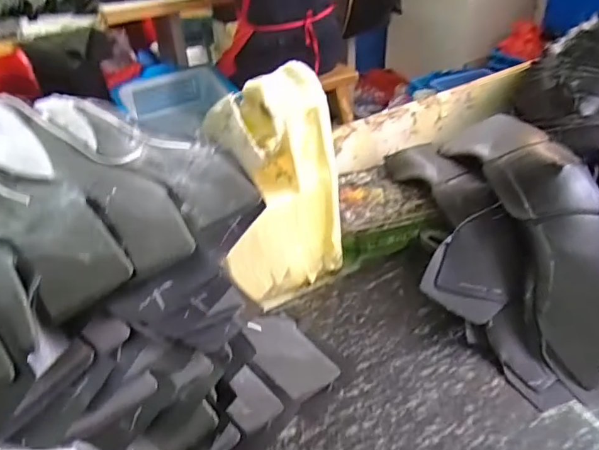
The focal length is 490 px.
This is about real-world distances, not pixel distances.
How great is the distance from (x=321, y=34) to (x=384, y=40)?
42.93 inches

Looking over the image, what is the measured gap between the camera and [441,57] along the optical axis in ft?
7.79

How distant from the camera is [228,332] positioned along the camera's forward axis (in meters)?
0.34

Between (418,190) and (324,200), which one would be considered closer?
(324,200)

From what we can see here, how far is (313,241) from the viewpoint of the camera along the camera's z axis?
18.51 inches

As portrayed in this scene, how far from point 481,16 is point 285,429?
242.5 cm

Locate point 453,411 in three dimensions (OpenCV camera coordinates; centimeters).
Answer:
(11.5, 13.9, 36.7)

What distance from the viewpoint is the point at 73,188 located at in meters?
0.27

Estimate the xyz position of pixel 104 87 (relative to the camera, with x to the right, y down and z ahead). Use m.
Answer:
(-0.608, -0.425, 1.506)

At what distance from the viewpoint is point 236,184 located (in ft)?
1.00

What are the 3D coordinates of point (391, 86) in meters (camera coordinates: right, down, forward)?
(0.454, -0.686, 2.433)

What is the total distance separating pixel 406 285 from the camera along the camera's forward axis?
1.536ft

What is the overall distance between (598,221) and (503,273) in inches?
3.39

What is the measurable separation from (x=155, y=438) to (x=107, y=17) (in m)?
1.48

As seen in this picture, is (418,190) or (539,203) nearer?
(539,203)

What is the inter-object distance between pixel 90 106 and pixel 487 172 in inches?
13.18

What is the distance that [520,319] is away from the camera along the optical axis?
1.337 ft

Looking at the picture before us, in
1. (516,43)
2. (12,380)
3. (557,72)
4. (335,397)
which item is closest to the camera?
(12,380)

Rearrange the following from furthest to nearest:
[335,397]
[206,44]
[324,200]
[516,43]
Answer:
[206,44] → [516,43] → [324,200] → [335,397]

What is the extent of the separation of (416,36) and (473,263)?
2.17m

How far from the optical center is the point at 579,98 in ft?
1.92

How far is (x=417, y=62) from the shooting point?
2.43 metres

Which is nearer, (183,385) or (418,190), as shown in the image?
(183,385)
